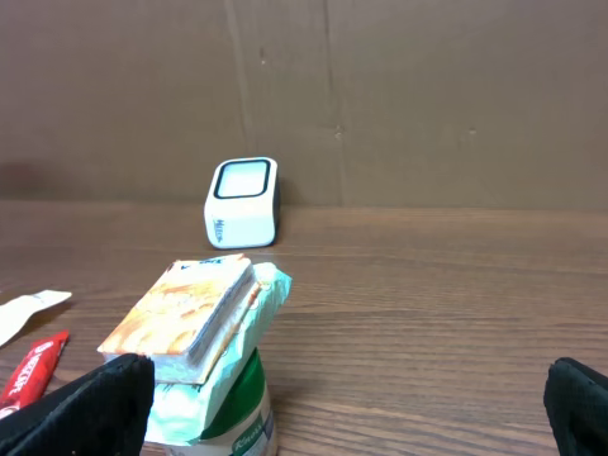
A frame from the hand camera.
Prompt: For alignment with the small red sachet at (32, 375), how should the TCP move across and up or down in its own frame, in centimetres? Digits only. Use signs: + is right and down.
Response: (-26.9, 18.5)

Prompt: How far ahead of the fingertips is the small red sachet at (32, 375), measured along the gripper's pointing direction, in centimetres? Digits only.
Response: 18.6

